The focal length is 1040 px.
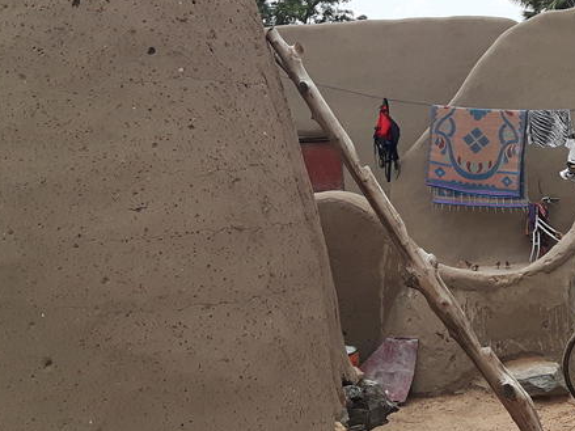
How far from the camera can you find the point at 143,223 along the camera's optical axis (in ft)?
13.2

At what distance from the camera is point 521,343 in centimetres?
809

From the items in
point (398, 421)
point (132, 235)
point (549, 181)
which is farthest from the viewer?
point (549, 181)

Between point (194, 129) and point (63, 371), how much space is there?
100 centimetres

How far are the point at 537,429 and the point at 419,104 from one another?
29.3 ft

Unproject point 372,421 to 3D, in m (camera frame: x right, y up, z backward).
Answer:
(0.40, -0.96, -4.92)

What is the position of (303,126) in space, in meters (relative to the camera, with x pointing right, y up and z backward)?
(0.23, 1.21, -14.39)

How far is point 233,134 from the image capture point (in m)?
4.27

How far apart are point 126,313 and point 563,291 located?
492 cm

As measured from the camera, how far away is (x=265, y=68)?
460 centimetres

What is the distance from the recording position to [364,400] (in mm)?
4910

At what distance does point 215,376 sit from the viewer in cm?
401

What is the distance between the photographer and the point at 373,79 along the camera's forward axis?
44.5 ft

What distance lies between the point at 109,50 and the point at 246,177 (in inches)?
27.9

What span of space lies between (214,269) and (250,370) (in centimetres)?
40

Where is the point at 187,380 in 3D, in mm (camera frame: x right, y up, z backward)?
(-345, -596, -3976)

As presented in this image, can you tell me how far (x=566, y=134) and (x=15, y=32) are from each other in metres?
8.65

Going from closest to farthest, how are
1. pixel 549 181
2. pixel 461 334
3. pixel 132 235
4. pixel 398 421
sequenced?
pixel 132 235
pixel 461 334
pixel 398 421
pixel 549 181

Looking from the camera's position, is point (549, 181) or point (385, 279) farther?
point (549, 181)

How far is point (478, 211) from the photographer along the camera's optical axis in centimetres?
1227

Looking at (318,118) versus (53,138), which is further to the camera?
(318,118)

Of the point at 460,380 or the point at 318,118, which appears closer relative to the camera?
the point at 318,118

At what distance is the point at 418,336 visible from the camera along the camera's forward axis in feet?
26.3
